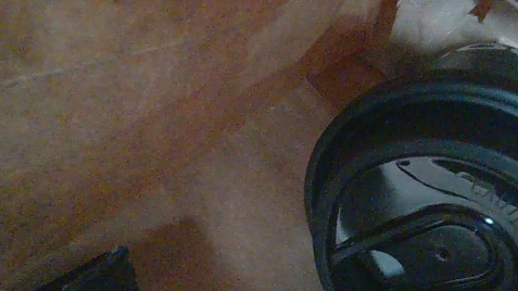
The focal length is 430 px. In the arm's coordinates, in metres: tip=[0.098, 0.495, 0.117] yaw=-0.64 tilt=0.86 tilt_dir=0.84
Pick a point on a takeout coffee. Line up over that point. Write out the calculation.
Takeout coffee: at (470, 245)
Going straight down, the gripper lands at: (323, 273)
Offset right in the picture ~ 0.034 m
Offset up in the picture ~ 0.005 m
Picture right, in the arm's axes = (cos(yaw), sin(yaw)) = (cos(-0.64), sin(-0.64)) = (0.802, -0.597)
Picture up, in the arm's axes = (-sin(yaw), cos(yaw)) = (0.597, 0.802)
Move = offset right * picture right + offset up * picture up = 0.034 * (0.802, -0.597) + 0.005 * (0.597, 0.802) = (0.030, -0.016) m
Target = tip + move = (0.098, 0.495) + (0.030, -0.016) = (0.128, 0.479) m
Distance to move = sqrt(0.030**2 + (-0.016)**2) = 0.034 m
Lined up before moving (within 0.02 m)? 0.034 >= 0.02, so no
